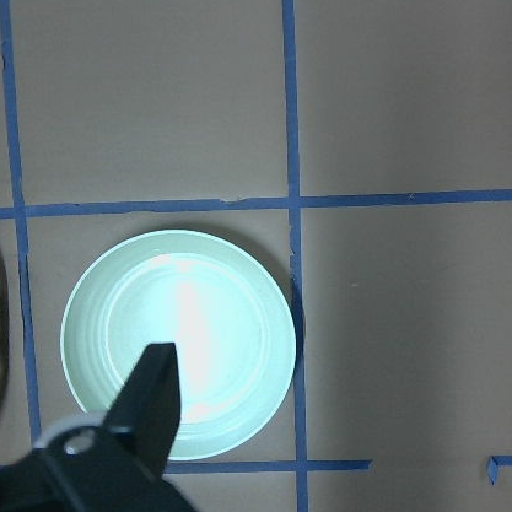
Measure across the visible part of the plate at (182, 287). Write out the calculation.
True span ≈ 19.6 cm
Edge pixels: (79, 282), (283, 397)
Span in the image = sqrt((283 - 79)^2 + (397 - 282)^2) = 234 px
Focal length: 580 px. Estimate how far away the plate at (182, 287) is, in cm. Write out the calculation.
Distance from the camera = focal length * true span / span in the image = 580 * 19.6 / 234 = 48.6 cm
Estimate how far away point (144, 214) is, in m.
0.49
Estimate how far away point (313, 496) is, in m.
0.52
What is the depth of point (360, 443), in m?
0.51
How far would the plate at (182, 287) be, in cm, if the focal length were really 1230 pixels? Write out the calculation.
Distance from the camera = focal length * true span / span in the image = 1230 * 19.6 / 234 = 103.0 cm
